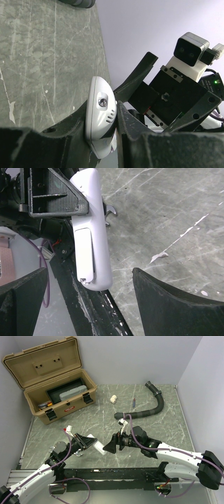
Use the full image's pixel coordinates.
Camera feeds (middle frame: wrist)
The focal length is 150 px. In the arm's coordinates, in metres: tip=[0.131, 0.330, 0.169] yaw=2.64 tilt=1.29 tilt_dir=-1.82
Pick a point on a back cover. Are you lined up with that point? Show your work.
Back cover: at (84, 253)
Where the gripper would land, going straight down: (105, 274)
Error right in the image ≈ -0.017 m
Error up in the image ≈ 0.023 m
Image right, in the arm's axes = (cos(yaw), sin(yaw)) = (cos(2.64), sin(2.64)) = (-0.877, 0.481)
Image up, in the arm's axes = (-sin(yaw), cos(yaw)) = (-0.481, -0.877)
Move = error right × image right + error up × image up = -0.017 × (-0.877, 0.481) + 0.023 × (-0.481, -0.877) = (0.004, -0.028) m
Target = tip + move = (0.131, 0.330) + (0.004, -0.028) = (0.135, 0.302) m
Distance to move = √(0.004² + (-0.028)²) = 0.028 m
Lined up (within 0.02 m)? 0.028 ≥ 0.02, so no
